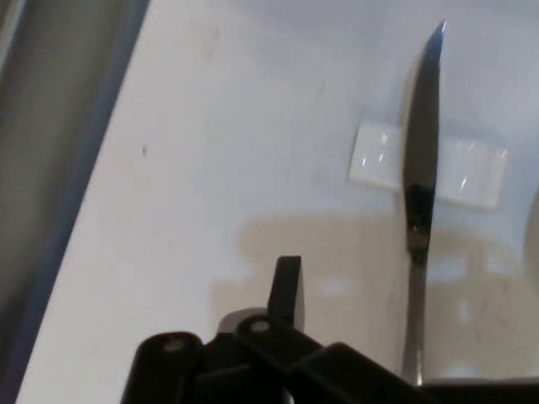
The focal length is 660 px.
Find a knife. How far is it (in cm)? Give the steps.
Location: (423, 119)
Edges: (405, 202), (432, 203)
Size in the image = sqrt((432 - 405)**2 + (203 - 202)**2) = 27 px
True size ~ 1.4 cm
Depth = focal length * true size / size in the image = 660 * 1.4 / 27 = 34.2 cm
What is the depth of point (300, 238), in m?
0.347
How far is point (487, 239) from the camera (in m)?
0.325
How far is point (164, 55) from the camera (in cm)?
37.5
